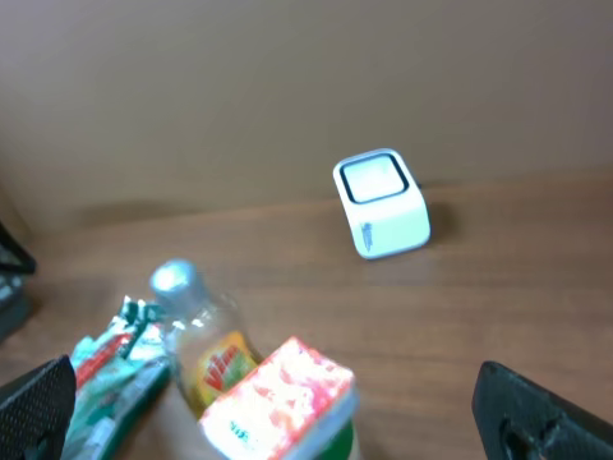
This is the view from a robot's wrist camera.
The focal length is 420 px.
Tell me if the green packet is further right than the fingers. Nope
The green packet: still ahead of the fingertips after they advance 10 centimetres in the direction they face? Yep
